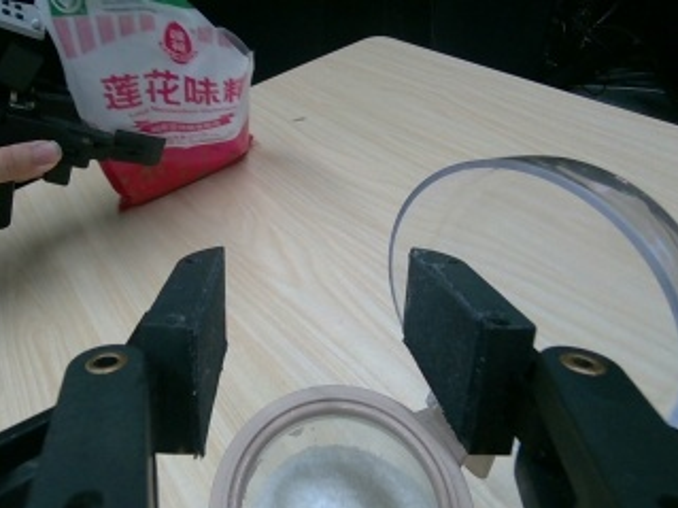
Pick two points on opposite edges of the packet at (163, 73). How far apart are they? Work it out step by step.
Actual size ≈ 13.2 cm
Edges: (76, 108), (240, 43)
Size in the image = √((240 - 76)² + (108 - 43)²) = 176 px
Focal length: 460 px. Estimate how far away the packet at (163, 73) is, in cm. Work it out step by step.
Distance from the camera = focal length · actual size / size in the image = 460 · 13.2 / 176 = 34.5 cm
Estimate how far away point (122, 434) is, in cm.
5.4
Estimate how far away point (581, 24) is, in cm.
152.4
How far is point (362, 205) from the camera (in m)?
0.379
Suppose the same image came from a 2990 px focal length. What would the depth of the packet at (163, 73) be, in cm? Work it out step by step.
Distance from the camera = focal length · actual size / size in the image = 2990 · 13.2 / 176 = 224.2 cm
